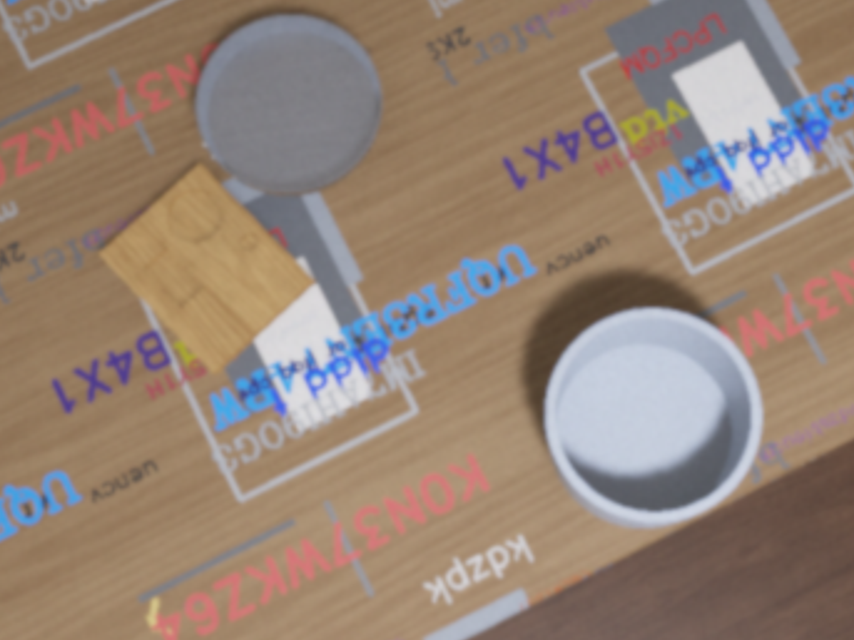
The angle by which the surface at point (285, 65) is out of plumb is 90°.
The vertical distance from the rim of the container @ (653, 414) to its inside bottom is 5 centimeters.
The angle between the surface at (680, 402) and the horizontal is 0°.
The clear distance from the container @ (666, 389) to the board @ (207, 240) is 15 centimeters.
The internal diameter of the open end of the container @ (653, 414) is 10 centimeters.
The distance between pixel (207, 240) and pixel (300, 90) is 10 centimeters.
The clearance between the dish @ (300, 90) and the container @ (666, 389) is 16 centimeters.
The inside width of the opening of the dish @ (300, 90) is 10 centimeters.
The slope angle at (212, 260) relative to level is 0°.
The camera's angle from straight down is 14°.
